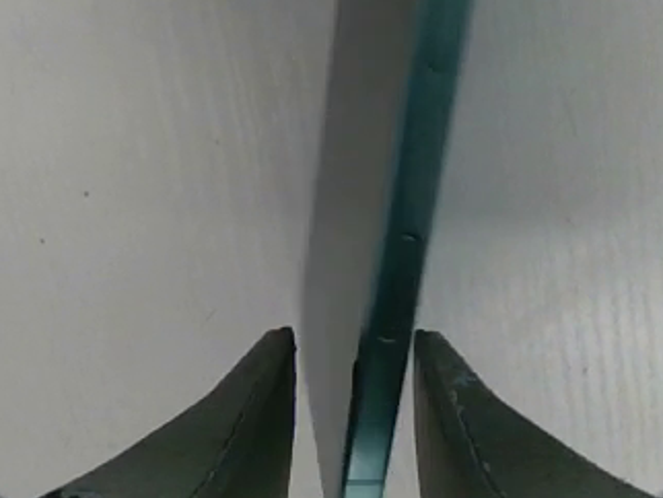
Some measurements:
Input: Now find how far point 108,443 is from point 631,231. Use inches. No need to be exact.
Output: About 6 in, straight-line.
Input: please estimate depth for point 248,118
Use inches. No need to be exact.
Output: Approximately 7 in.
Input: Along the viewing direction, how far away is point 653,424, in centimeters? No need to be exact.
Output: Point 653,424 sits about 18 cm away.
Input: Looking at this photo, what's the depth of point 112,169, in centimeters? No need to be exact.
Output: Approximately 20 cm.
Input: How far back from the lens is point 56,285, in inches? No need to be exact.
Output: The depth is 9 in.
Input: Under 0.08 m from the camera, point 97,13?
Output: No.
